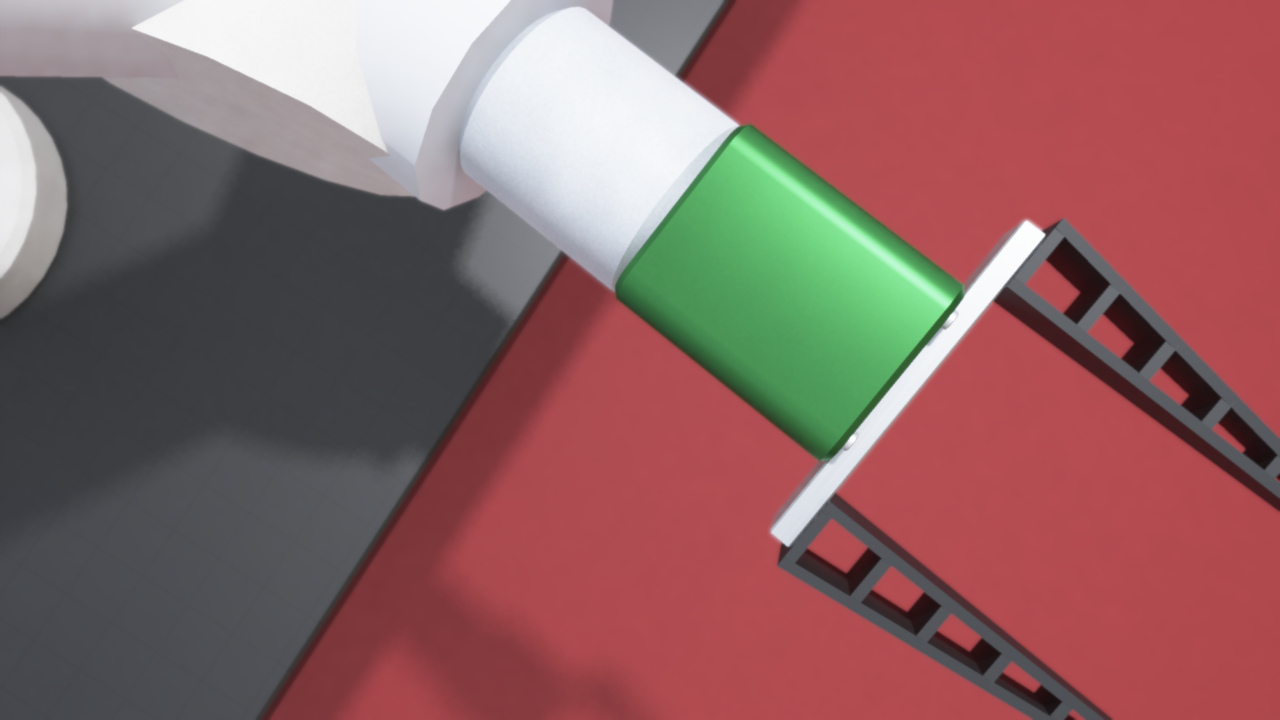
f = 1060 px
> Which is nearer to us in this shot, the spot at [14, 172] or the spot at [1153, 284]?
spot at [14, 172]
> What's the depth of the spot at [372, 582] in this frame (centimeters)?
107.0
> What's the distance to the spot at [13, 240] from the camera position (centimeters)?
44.9
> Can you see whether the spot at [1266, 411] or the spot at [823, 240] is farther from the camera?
spot at [1266, 411]
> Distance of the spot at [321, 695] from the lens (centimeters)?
105.7
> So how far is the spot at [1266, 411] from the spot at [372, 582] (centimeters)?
96.0
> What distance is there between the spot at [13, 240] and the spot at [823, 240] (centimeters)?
37.8
